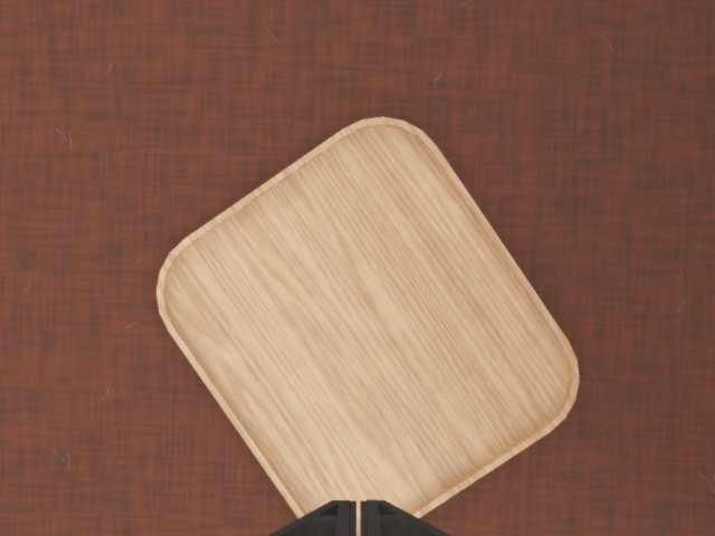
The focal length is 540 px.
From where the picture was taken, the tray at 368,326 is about 39.4 centimetres away.
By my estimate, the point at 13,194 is 39.9 centimetres from the camera.
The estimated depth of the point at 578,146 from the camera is 39.0 centimetres.
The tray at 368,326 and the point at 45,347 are 23.9 centimetres apart.
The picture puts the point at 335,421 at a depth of 39.8 centimetres.
